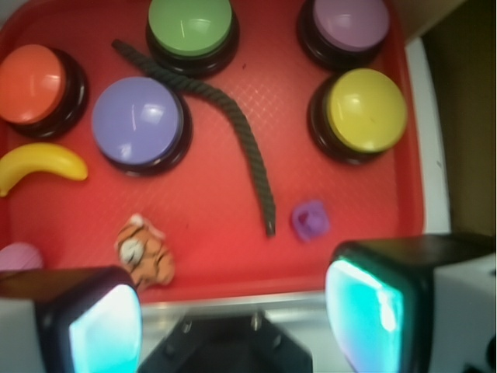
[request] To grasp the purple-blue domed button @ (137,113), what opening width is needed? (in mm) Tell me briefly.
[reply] I'd say 75 mm.
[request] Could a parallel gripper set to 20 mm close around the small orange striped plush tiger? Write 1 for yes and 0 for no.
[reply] 0
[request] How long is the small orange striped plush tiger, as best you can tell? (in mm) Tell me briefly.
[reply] Somewhere around 60 mm.
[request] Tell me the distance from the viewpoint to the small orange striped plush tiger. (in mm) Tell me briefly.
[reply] It's about 211 mm away.
